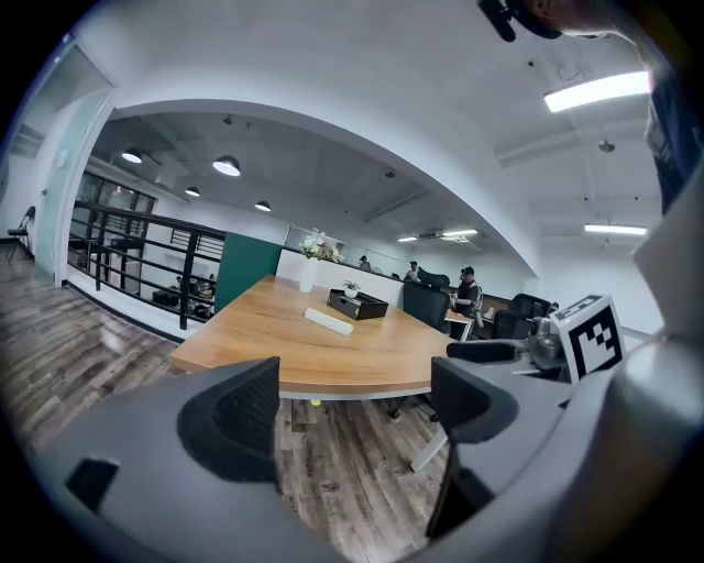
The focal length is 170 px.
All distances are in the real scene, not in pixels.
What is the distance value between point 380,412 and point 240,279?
1450 millimetres

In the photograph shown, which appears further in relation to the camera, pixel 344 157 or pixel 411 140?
pixel 344 157

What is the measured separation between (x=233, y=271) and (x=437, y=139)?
258.3cm

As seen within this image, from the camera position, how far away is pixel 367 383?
11.84 inches

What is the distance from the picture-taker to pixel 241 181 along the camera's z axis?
166.87 inches

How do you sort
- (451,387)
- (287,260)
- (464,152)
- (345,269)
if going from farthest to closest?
(464,152), (345,269), (287,260), (451,387)

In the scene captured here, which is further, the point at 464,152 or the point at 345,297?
the point at 464,152

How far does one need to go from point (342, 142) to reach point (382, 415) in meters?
2.41

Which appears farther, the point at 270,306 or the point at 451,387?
the point at 270,306

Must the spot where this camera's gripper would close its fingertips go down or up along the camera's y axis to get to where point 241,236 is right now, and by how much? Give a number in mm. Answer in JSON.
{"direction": "up", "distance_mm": 373}

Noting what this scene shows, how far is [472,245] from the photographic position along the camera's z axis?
4.41 meters

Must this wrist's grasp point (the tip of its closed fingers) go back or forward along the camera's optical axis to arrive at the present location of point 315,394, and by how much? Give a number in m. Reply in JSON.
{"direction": "forward", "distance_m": 0.168}

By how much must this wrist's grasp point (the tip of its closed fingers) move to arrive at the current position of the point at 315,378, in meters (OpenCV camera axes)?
(-0.080, 0.127, 0.164)

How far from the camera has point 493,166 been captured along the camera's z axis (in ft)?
6.35

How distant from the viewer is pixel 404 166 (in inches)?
58.83

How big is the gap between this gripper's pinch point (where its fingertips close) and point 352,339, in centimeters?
40.7

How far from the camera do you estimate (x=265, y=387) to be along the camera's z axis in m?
0.06

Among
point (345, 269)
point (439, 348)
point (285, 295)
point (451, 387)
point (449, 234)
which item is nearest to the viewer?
point (451, 387)

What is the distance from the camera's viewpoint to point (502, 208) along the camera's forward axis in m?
2.07

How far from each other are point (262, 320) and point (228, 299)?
966 millimetres

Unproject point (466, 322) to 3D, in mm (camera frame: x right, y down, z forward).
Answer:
(1742, 654, 2239)

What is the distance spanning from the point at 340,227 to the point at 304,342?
567.0 cm

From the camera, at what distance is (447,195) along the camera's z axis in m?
1.72

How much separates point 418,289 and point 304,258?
1035 millimetres

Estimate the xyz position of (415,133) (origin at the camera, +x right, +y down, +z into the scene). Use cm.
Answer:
(68.0, -164.3, 142.8)

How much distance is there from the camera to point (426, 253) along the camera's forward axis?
5972 millimetres

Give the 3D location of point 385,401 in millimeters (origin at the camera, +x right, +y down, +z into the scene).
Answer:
(260, 1010, 1185)
